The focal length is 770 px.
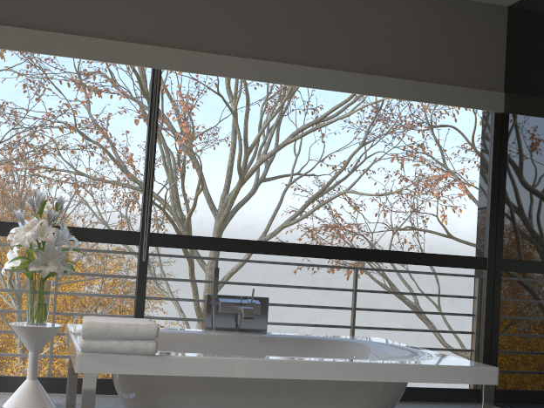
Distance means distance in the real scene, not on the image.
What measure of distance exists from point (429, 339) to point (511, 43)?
9.95ft

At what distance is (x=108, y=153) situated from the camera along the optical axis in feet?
59.8

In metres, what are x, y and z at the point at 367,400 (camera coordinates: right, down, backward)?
(0.46, 0.95, -3.74)

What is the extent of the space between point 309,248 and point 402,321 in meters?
2.39

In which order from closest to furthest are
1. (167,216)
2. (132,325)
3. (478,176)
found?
(132,325) → (478,176) → (167,216)

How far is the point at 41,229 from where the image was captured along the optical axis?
4410 millimetres

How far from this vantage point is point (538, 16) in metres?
5.63

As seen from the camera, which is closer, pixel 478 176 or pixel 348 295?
pixel 348 295

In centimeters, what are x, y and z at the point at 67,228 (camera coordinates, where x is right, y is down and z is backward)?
(-121, 15, -453)

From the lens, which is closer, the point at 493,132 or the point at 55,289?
the point at 493,132

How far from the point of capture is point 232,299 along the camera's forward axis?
4700mm

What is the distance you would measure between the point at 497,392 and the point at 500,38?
8.68 ft

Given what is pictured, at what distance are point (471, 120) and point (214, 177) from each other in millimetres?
3009

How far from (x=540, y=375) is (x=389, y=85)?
7.40 ft

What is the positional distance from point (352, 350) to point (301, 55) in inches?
84.4

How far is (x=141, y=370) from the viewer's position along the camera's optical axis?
3186 mm

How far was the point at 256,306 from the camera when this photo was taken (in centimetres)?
470

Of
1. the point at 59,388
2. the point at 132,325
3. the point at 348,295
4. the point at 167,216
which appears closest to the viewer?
the point at 132,325

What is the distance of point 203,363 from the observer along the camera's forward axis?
326cm

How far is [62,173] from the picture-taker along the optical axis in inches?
267

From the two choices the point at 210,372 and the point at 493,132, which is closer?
the point at 210,372

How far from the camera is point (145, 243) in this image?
5.10m

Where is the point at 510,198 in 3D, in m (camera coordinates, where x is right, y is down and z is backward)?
(1.74, -0.04, -5.75)
